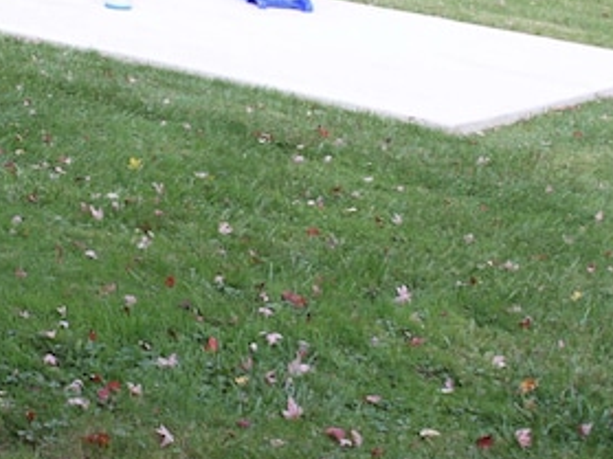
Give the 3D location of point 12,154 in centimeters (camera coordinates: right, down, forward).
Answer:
(-126, -32, 634)

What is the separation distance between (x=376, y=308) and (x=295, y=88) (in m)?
3.27

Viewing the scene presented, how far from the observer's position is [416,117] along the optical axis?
7.83 m

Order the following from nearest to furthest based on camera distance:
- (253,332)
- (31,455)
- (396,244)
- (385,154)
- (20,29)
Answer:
(31,455)
(253,332)
(396,244)
(385,154)
(20,29)

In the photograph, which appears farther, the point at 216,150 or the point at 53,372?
the point at 216,150

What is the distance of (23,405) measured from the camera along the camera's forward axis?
4.09m

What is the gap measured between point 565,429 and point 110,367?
134 cm

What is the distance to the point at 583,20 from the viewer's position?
12457mm

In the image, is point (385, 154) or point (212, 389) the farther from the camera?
point (385, 154)

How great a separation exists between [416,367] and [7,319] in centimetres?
128

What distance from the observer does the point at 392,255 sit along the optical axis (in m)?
5.64

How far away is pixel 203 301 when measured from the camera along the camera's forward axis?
4.97 metres

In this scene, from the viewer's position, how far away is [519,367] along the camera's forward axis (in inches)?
189

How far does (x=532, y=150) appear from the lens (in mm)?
7553

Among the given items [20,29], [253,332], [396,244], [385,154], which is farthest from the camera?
[20,29]

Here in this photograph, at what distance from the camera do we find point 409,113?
312 inches

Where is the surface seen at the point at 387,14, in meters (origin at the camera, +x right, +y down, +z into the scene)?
(0.61, -1.63, 11.32)

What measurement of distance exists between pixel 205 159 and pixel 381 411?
2.46 metres

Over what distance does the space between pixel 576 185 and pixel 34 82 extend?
278cm

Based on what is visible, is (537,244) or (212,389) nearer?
(212,389)

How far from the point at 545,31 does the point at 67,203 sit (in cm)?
657

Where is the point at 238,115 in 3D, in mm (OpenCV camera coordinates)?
(-339, -569, 7428)

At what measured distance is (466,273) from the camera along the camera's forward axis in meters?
5.60
